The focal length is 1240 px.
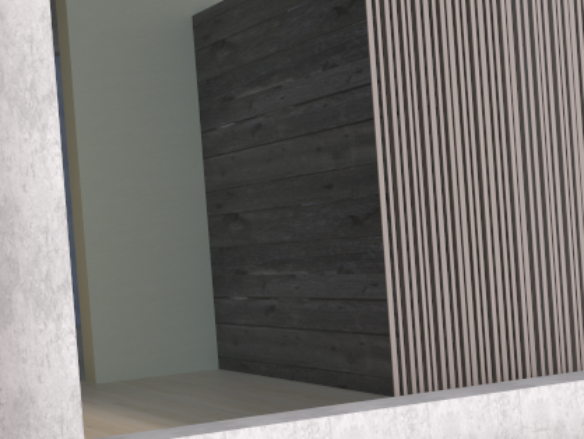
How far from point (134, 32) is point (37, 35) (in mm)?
4192

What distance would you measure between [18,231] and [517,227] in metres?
1.76

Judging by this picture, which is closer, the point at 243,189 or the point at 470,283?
the point at 470,283

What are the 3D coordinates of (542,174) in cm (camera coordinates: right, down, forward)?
(83, -15, 425)

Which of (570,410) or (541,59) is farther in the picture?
(541,59)

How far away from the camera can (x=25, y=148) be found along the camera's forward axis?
126 inches

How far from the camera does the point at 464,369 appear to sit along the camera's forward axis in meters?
4.08

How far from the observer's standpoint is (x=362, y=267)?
5963mm

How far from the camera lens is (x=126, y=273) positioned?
23.8 ft

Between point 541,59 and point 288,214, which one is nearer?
point 541,59

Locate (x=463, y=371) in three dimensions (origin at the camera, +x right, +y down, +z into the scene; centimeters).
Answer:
(55, 50, 410)

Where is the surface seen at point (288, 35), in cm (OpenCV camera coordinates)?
(-2, -95, 647)

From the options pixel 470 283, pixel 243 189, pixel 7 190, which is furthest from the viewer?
pixel 243 189

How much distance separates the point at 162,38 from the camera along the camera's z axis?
7437 mm

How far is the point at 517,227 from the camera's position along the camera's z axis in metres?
4.18

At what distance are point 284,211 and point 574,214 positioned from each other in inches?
98.7

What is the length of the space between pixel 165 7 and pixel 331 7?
1.70 metres

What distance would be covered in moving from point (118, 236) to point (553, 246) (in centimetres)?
355

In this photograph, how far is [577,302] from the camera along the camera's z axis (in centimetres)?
428

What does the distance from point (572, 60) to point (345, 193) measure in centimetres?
190

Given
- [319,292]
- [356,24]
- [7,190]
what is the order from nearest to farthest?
[7,190]
[356,24]
[319,292]

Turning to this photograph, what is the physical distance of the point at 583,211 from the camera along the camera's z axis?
4313 mm

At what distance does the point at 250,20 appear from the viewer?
6.84 metres
